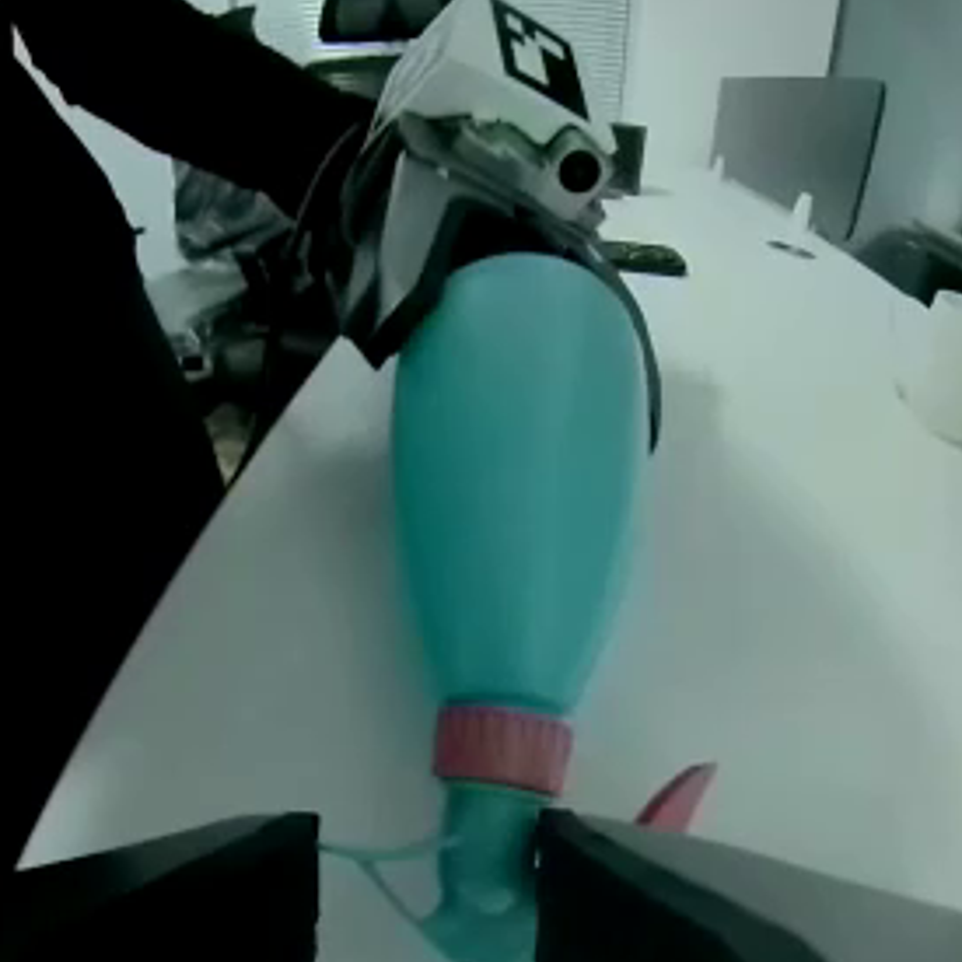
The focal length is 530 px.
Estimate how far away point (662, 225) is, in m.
0.61
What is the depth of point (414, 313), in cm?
13.7
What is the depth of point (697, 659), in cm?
17.5
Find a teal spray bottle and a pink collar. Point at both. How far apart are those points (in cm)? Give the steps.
Teal spray bottle: at (519, 477), depth ≈ 11.8 cm
Pink collar: at (505, 743), depth ≈ 10.3 cm
Difference across the image ≈ 5.6 cm
Depth difference = 11.8 - 10.3 = 1.5 cm
Distance = √(difference across the image² + depth difference²) = √(5.6² + 1.5²) = 5.8 cm
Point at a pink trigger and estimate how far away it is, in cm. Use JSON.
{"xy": [680, 799], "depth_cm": 14.0}
